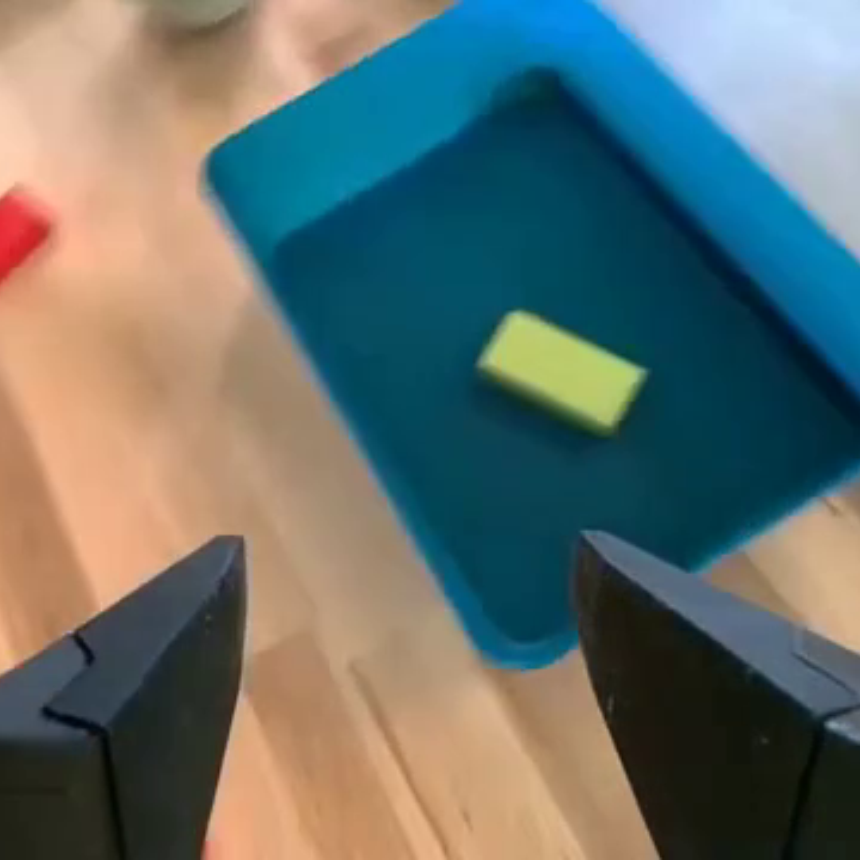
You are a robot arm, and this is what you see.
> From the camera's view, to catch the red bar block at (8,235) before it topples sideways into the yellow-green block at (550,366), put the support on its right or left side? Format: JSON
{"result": "right"}
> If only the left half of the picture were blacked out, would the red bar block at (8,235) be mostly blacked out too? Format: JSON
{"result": "yes"}
